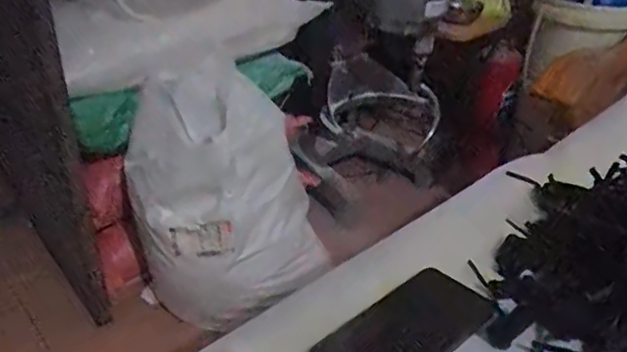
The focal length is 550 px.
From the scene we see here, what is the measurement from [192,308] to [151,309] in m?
0.106

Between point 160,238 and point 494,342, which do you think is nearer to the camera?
point 494,342

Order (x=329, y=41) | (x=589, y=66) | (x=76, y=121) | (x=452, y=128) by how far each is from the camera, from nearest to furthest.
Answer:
1. (x=76, y=121)
2. (x=589, y=66)
3. (x=329, y=41)
4. (x=452, y=128)

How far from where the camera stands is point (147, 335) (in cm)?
117.4

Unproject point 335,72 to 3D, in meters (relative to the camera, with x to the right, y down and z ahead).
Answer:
(0.059, -0.278, 1.495)

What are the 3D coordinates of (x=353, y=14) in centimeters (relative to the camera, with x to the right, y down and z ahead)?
(10.8, -43.3, 148.9)

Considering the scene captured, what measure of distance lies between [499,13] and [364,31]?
0.384 meters

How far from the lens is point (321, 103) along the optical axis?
1.448 m

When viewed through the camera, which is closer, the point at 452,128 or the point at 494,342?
the point at 494,342

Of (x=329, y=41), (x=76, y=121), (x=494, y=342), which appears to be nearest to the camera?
(x=494, y=342)

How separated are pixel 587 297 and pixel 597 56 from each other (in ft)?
2.614

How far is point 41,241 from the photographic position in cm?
92.7

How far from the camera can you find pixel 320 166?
5.335ft

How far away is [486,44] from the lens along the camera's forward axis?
5.218ft

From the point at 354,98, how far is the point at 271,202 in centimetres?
64.7

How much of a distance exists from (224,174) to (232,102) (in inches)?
7.35

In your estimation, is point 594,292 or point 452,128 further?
point 452,128

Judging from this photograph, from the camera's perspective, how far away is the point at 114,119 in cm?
107.4

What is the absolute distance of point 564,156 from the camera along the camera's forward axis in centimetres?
73.0

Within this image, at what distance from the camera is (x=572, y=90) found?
1.138m

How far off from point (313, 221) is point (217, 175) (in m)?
0.352

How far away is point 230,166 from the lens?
1.004 meters

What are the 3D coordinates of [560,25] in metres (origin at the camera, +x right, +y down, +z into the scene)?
(0.657, -0.402, 1.477)
